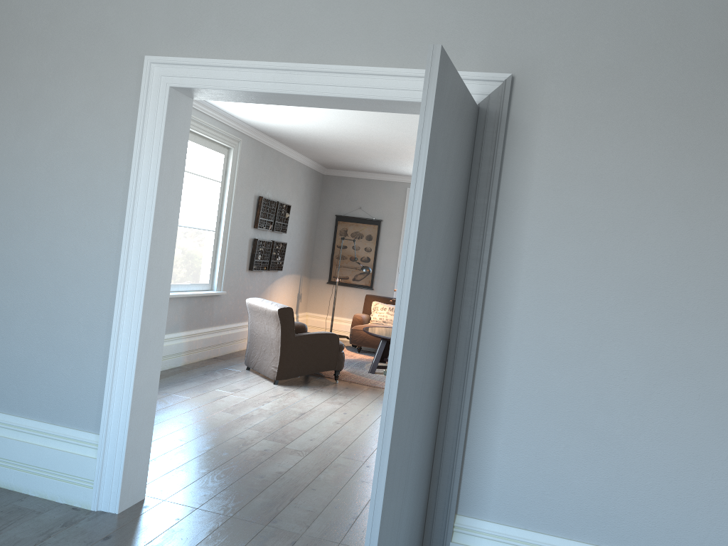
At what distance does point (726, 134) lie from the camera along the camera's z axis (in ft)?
7.94

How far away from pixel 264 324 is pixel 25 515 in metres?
3.72

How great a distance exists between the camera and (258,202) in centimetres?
803

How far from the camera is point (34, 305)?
3.19 meters

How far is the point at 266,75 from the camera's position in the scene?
2870 millimetres

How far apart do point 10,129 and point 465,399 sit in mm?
2642

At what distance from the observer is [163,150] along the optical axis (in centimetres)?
302

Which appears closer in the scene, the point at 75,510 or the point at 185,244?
the point at 75,510

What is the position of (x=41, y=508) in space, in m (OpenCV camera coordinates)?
(-1.53, 1.14, 2.99)

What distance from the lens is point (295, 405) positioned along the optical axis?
5.58m

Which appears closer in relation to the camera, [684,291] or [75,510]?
[684,291]

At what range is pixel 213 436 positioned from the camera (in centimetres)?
441

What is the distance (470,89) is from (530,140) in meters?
0.33

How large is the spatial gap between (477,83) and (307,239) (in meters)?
7.56

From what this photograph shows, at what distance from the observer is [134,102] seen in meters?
3.06

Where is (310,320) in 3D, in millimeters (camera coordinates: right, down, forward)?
(-884, 858, 10388)

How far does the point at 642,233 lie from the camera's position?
2490mm

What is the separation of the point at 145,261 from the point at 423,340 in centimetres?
151

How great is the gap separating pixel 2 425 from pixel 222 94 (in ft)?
6.58

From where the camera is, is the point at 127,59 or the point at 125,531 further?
the point at 127,59

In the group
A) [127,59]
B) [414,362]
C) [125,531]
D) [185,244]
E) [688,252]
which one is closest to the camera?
[414,362]

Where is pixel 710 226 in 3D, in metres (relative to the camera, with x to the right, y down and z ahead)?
(1.34, -0.16, 2.43)

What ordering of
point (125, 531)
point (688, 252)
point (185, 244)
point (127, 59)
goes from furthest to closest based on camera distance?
point (185, 244) > point (127, 59) > point (125, 531) > point (688, 252)
